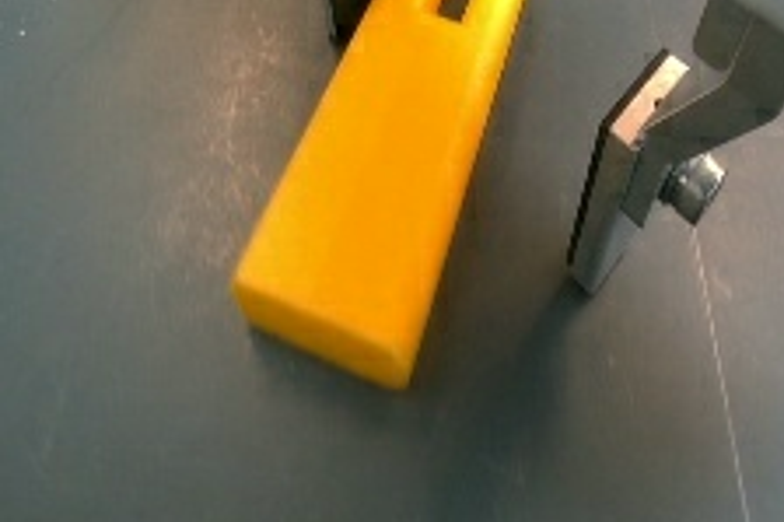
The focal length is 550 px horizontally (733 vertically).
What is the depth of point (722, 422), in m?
0.118
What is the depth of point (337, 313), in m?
0.109
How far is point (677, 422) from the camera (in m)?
0.118
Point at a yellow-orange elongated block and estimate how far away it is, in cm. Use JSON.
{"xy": [344, 264], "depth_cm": 11.4}
